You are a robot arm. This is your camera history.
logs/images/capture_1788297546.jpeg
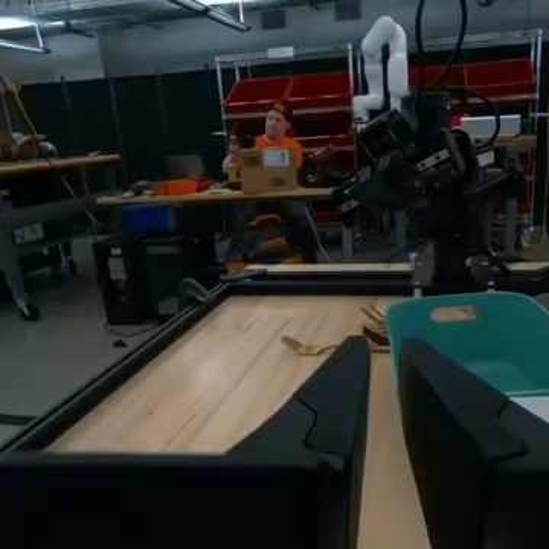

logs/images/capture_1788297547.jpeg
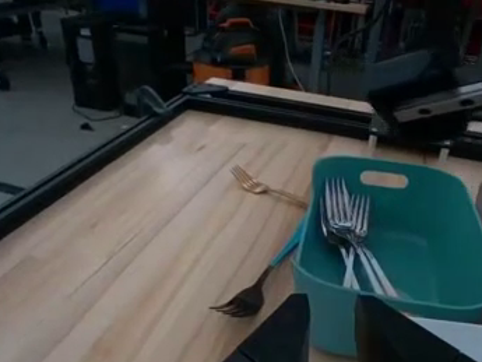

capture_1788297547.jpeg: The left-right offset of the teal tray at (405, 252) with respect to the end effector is four inches to the right.
